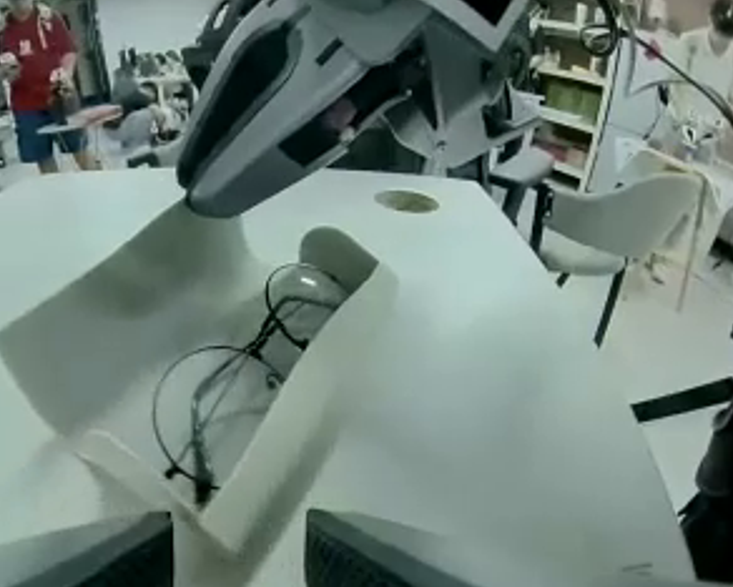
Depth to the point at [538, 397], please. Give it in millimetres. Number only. 181
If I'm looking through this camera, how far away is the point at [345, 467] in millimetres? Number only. 133
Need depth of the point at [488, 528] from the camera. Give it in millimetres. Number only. 123
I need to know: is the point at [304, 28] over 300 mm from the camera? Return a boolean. False
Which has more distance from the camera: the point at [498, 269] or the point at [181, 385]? point at [498, 269]
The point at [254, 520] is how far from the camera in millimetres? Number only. 106
